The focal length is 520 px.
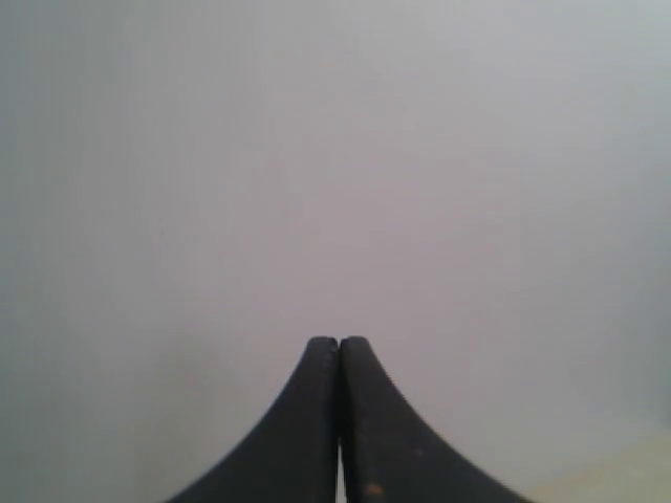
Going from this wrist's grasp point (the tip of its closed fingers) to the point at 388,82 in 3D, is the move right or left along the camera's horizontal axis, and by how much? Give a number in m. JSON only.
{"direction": "right", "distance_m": 0.071}

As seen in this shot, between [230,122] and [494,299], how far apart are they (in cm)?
42.9

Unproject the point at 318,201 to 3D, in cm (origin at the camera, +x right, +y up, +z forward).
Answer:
(-2.0, 3.8, 68.2)

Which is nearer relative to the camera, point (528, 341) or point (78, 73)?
point (78, 73)

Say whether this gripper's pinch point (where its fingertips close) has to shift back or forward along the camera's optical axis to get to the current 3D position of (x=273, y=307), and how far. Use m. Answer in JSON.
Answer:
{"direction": "forward", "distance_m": 0.569}

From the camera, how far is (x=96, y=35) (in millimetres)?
646

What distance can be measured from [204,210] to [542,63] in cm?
48.8

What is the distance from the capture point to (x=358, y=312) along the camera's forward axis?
27.59 inches

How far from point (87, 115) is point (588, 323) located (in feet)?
2.37

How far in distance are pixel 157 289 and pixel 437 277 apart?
1.219ft

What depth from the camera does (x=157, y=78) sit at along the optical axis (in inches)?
25.89

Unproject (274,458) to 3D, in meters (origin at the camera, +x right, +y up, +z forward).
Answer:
(-0.008, -0.031, 0.070)

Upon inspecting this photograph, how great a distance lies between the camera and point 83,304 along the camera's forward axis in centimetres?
66.6

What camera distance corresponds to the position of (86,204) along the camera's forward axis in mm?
669

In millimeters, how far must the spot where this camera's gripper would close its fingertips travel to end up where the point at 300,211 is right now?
565

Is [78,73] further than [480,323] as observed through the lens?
No

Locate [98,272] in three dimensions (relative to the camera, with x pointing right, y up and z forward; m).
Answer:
(-0.302, -0.054, 0.668)

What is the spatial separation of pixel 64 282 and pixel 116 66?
282mm

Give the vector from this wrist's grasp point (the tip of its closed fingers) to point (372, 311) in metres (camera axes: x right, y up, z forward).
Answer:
(0.052, -0.077, 0.583)

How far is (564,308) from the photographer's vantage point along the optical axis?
0.72 metres

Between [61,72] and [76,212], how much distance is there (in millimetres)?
174

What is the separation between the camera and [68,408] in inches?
26.65

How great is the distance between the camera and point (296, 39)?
2.194ft

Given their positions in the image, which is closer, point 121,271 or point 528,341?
point 121,271

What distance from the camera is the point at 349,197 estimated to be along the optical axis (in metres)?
0.69
